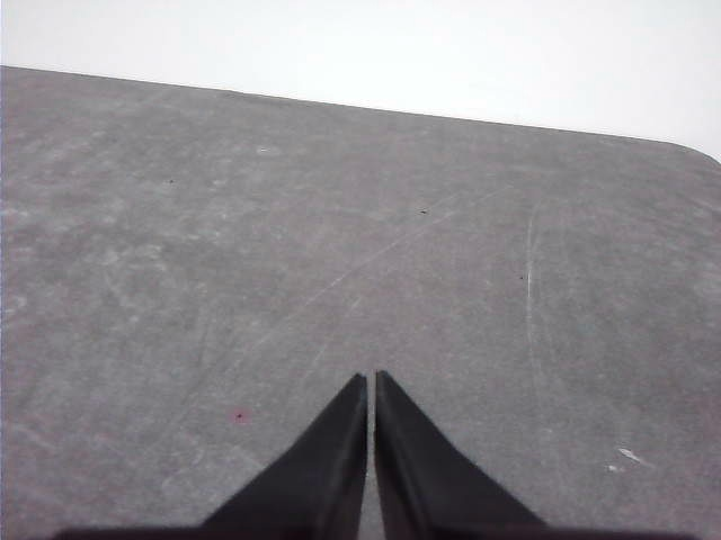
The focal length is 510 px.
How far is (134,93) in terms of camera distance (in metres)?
0.65

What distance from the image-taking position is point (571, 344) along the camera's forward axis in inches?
12.73

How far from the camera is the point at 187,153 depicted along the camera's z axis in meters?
0.51

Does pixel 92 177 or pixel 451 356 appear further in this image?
pixel 92 177

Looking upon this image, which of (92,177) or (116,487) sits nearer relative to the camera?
(116,487)

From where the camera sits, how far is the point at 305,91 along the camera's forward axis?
2.290 ft

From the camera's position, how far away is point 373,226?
42.5 centimetres

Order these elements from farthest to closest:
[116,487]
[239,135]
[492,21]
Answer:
[492,21], [239,135], [116,487]

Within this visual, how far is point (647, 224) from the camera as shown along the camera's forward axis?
479 millimetres

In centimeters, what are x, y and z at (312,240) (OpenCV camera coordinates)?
(-4.5, -2.2, 39.8)

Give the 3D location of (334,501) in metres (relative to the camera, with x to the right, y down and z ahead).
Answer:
(-0.005, 0.033, 0.073)

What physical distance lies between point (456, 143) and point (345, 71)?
0.617 feet

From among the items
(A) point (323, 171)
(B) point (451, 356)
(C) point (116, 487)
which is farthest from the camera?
(A) point (323, 171)

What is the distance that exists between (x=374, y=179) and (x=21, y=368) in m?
0.33

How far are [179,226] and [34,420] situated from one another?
7.36 inches

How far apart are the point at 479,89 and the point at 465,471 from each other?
0.68 metres

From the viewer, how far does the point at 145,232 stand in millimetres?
383

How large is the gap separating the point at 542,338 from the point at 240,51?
0.56 metres

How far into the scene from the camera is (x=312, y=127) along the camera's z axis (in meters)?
0.61

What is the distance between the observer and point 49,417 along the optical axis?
9.47 inches

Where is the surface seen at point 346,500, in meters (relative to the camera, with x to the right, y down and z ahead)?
(-0.004, 0.037, 0.082)

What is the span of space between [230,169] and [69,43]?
387 millimetres
